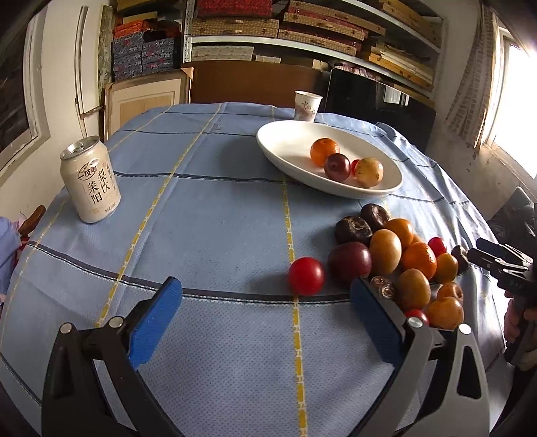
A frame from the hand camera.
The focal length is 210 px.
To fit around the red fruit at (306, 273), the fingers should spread 1 inch.
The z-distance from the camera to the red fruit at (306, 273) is 6 inches.
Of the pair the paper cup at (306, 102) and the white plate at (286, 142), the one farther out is the paper cup.
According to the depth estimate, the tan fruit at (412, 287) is 5 inches from the camera.
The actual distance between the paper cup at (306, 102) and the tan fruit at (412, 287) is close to 19 inches.
